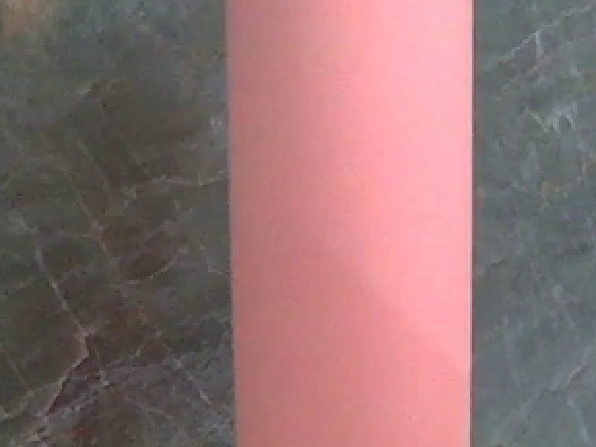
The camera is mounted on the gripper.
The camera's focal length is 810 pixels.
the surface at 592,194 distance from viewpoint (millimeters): 322
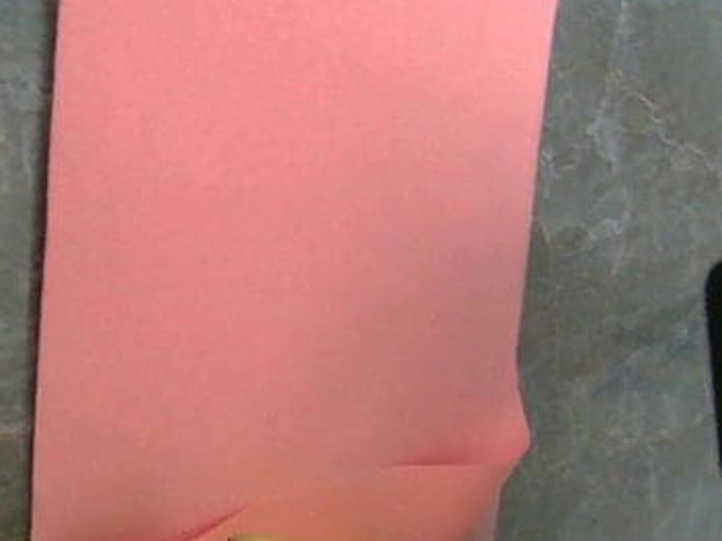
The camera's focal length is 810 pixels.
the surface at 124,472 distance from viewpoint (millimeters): 97
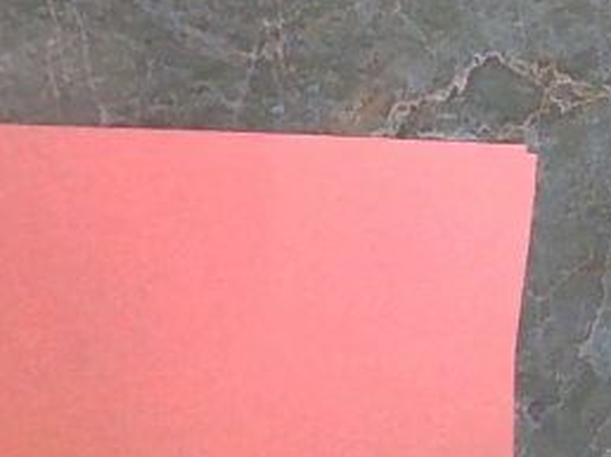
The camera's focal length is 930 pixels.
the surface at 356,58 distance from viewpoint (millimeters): 106
